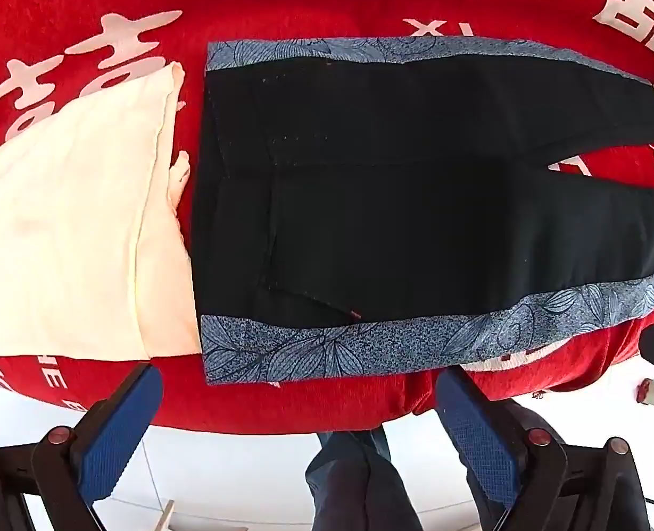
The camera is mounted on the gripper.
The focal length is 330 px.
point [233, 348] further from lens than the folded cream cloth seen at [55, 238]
no
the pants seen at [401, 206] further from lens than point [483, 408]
yes
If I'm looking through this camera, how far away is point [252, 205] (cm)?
About 25.8 centimeters from the camera.
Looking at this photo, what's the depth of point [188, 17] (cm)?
It's about 28.0 centimeters away.
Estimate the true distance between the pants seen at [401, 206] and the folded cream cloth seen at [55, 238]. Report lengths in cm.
Best guess: 37.1 centimeters.
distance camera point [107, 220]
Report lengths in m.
The camera is 0.283 meters from point [107, 220].
